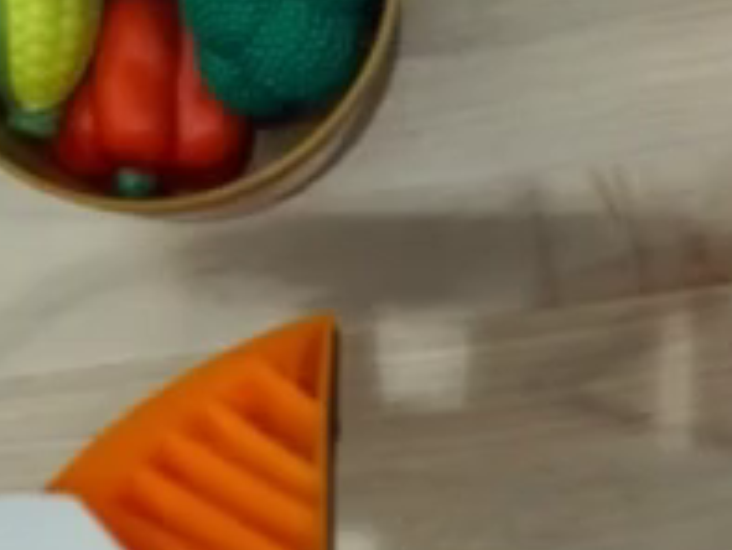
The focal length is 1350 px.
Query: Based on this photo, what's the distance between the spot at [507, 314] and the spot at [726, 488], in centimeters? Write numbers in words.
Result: nine centimetres
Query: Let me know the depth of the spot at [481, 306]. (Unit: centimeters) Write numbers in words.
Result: forty-four centimetres
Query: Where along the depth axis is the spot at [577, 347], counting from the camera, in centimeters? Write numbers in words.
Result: forty-three centimetres
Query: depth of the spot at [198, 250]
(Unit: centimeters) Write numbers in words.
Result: forty-four centimetres
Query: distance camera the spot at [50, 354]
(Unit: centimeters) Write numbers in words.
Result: forty-four centimetres
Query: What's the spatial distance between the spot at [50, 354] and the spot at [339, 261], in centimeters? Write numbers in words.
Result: ten centimetres
